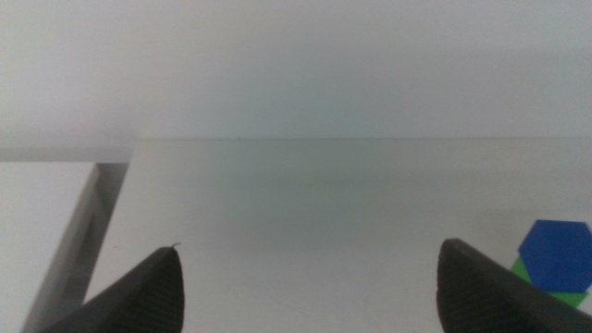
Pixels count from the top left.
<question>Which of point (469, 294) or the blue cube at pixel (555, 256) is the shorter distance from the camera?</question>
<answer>That would be point (469, 294).</answer>
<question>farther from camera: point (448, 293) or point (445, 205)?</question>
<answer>That's point (445, 205).</answer>
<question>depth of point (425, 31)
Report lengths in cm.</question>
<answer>That's 61.6cm.</answer>
